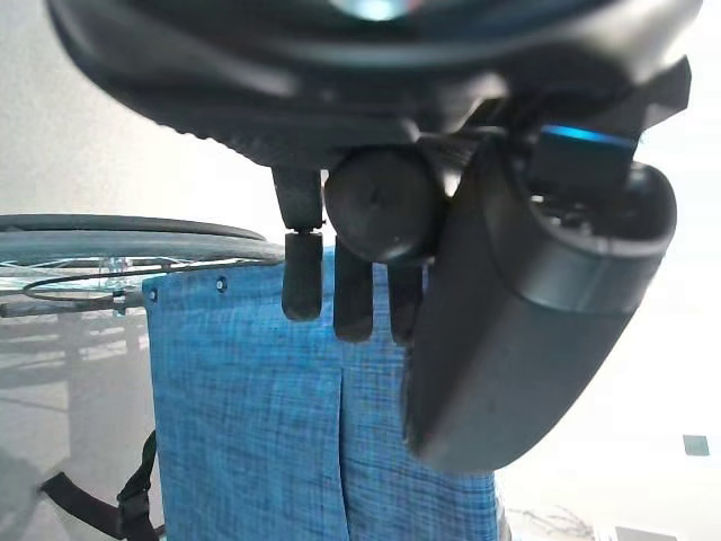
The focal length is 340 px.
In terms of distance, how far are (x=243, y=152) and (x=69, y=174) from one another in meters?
0.720

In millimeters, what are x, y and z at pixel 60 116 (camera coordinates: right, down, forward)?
(-528, -276, 561)

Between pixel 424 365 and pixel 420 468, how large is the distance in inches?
5.32

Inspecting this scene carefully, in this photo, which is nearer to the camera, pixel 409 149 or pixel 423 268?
pixel 409 149

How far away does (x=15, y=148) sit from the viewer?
51.0cm

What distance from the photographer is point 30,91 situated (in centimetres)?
52.9

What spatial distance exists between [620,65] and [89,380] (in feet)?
2.456

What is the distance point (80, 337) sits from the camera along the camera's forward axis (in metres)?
0.556

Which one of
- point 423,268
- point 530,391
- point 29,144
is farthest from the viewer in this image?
point 29,144

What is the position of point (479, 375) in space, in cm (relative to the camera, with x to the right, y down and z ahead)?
(1.8, 1.7, 6.2)

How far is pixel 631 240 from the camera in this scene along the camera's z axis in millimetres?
50

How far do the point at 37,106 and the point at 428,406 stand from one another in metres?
0.786

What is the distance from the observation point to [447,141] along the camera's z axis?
0.061 m

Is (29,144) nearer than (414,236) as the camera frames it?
No

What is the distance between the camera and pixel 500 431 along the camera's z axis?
0.070 m

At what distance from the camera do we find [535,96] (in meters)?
0.048

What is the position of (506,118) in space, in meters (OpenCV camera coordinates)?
(0.020, -0.025, 0.053)

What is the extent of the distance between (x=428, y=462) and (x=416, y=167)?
0.064 m

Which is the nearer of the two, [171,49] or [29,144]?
[171,49]

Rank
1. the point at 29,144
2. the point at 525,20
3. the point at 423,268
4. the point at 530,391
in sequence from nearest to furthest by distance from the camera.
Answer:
the point at 525,20 → the point at 530,391 → the point at 423,268 → the point at 29,144

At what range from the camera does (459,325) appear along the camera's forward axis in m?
0.063

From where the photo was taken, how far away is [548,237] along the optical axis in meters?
0.049

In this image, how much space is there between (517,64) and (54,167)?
762 mm
